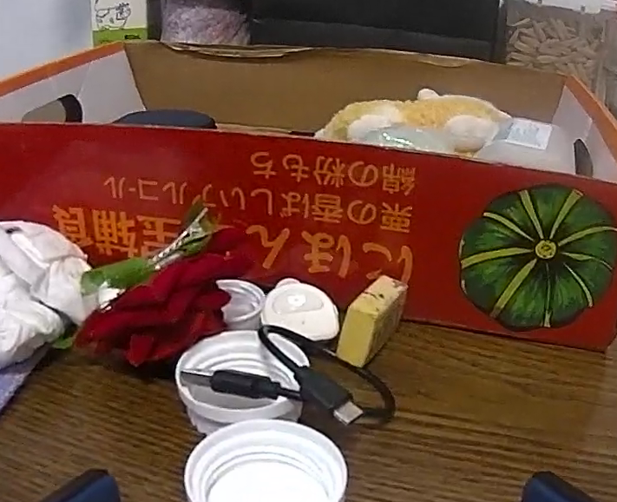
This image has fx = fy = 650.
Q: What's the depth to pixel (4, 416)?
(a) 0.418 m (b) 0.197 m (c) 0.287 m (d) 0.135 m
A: b
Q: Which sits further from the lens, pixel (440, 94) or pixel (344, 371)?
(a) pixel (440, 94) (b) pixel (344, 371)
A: a
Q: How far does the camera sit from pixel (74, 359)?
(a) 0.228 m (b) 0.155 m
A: a
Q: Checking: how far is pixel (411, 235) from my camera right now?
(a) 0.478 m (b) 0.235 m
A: b
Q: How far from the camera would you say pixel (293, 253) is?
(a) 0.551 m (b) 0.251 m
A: b
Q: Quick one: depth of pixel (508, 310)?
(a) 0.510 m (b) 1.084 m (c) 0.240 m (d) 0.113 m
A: c
